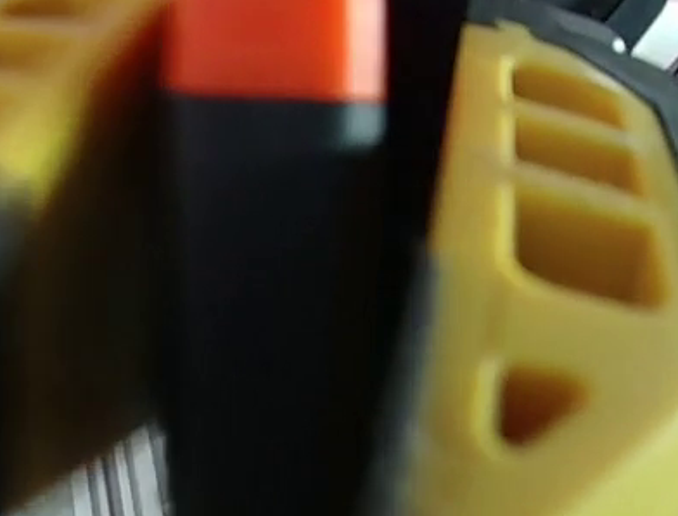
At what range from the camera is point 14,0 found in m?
0.06

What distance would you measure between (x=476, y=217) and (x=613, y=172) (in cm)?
1.8

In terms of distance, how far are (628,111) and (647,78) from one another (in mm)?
12

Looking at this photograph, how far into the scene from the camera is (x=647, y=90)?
0.07 meters

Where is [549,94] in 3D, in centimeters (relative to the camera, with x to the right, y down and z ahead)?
(2.0, -1.6, 6.5)

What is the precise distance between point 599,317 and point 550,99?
32 millimetres

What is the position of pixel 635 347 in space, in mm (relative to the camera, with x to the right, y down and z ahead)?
(17, 4, 38)

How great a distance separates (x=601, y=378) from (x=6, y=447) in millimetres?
40

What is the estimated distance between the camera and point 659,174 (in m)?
0.05

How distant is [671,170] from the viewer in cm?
5.3

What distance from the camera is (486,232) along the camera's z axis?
4.3 cm

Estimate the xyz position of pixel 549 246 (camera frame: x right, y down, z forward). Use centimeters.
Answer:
(1.4, -0.1, 4.8)

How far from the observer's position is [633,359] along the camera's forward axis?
37 millimetres

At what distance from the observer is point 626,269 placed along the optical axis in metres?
0.05

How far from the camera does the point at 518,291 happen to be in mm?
40

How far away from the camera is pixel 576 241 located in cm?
4.7
